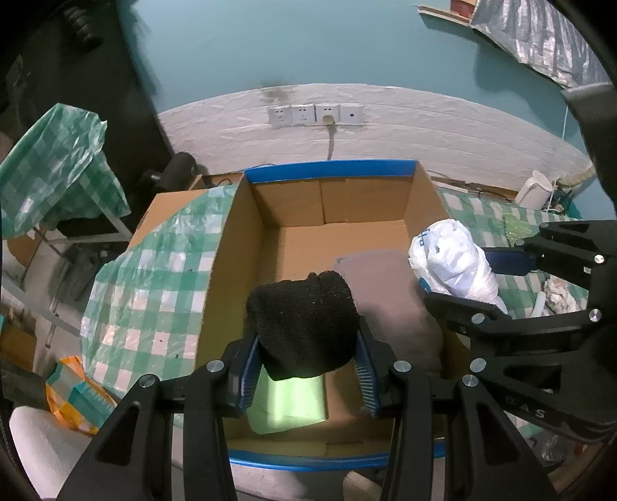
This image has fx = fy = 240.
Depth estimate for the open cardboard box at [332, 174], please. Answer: It's 28.3 centimeters away.
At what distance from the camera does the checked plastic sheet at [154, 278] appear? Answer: 33.3 centimeters or so.
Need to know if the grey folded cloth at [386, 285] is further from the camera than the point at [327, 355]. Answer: yes
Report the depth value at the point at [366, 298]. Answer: Looks like 25.6 centimeters.
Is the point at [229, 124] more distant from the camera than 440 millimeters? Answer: yes
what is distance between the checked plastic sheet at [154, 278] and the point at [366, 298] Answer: Around 32.7 centimeters.
